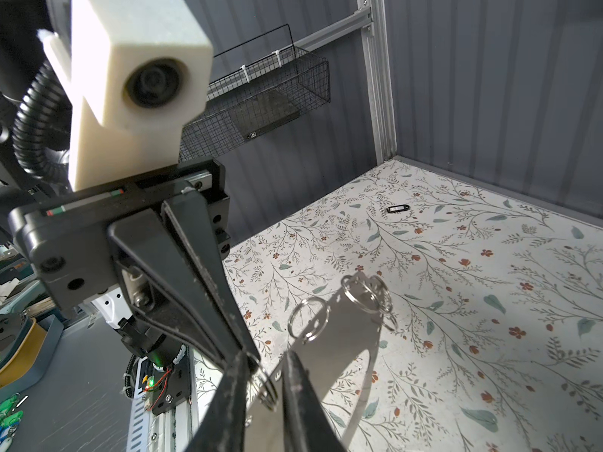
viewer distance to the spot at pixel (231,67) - 58.8 centimetres
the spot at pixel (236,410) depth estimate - 6.6 centimetres
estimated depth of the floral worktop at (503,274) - 46.3 centimetres
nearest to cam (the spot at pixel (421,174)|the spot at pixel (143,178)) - the spot at pixel (143,178)
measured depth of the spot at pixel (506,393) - 34.7 centimetres
